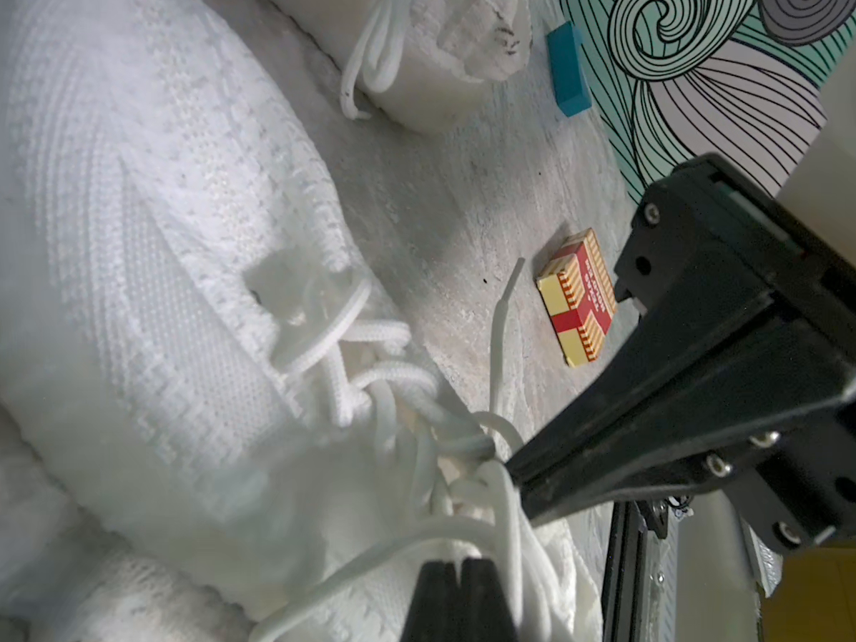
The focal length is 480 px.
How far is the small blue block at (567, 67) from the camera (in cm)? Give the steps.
Real size ≈ 8.1 cm
Edges: (561, 26), (575, 114)
Apparent size = √((575 - 561)² + (114 - 26)²) = 89 px
Distance = focal length × real size / apparent size = 480 × 8.1 / 89 = 43.7 cm
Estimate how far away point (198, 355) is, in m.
0.103
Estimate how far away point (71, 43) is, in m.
0.097
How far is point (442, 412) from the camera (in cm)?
12.4
